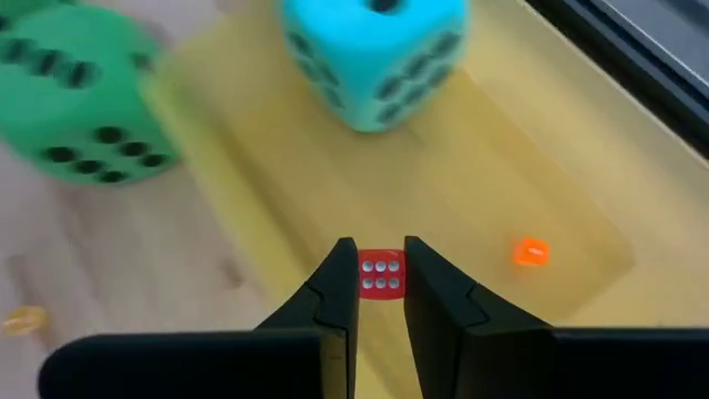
[INFO] viewer distance to the spot at (331, 223) (centimeters): 23.5
[INFO] the tiny red die seen at (380, 275) z distance from camera (centimeters): 10.3
[INFO] depth reading for the spot at (361, 361) (centimeters): 21.3
[INFO] lens-to-spot at (610, 201) distance (centimeters): 21.8
[INFO] viewer distance to the spot at (252, 171) (centimeters): 24.8
[INFO] the spot at (276, 334) depth value (centimeters): 3.7
